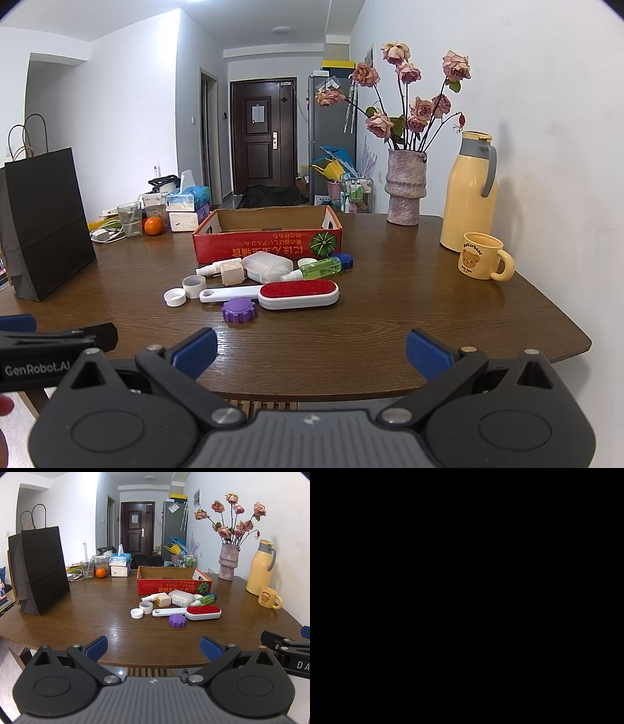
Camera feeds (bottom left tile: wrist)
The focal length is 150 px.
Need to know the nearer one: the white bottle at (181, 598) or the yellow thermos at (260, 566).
The white bottle
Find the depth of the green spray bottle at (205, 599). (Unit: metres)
0.54 meters
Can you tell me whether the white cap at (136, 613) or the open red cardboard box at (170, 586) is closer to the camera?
The white cap
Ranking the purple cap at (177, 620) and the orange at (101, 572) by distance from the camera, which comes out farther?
The orange
